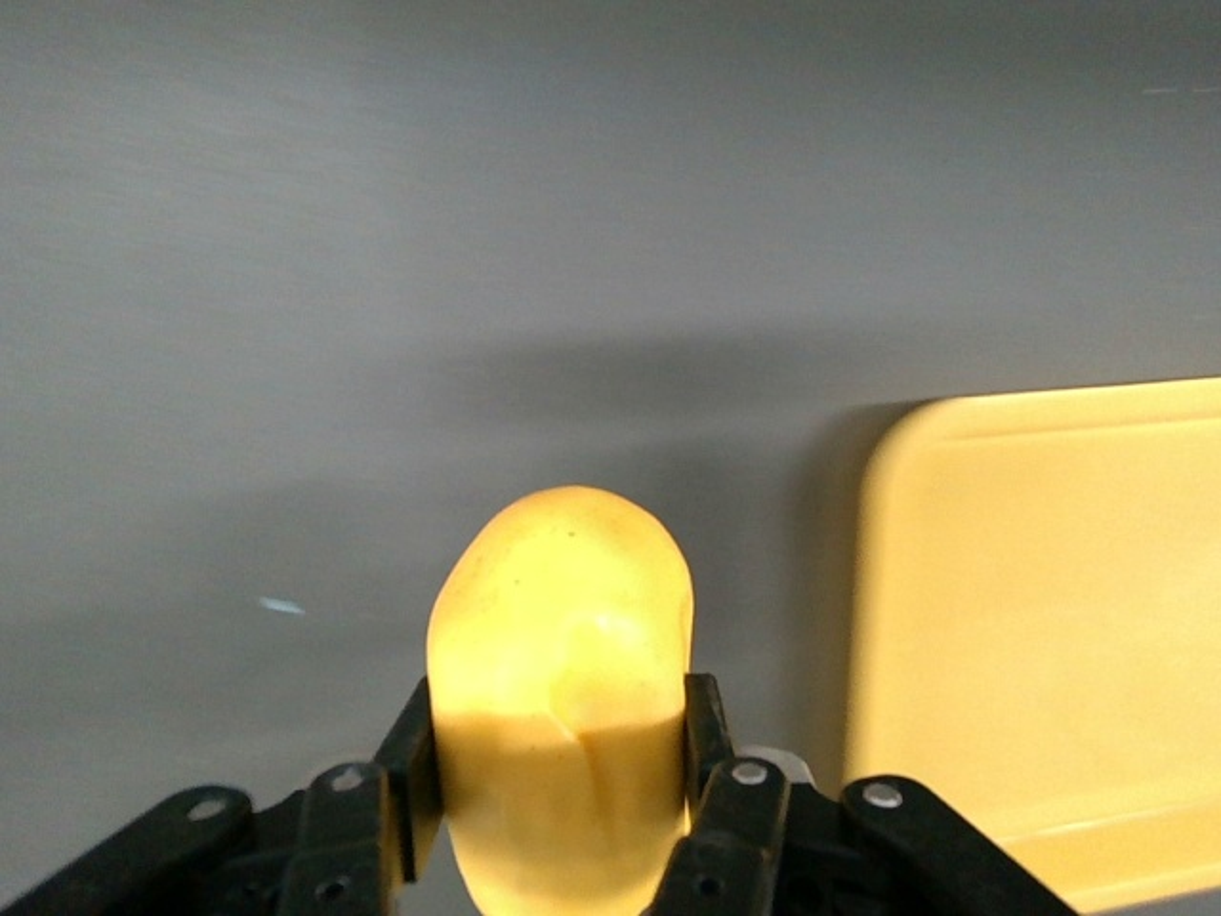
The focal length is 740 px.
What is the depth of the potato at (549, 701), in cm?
14.0
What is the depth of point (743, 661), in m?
0.320
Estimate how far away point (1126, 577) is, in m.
0.344
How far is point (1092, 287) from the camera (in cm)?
30.5
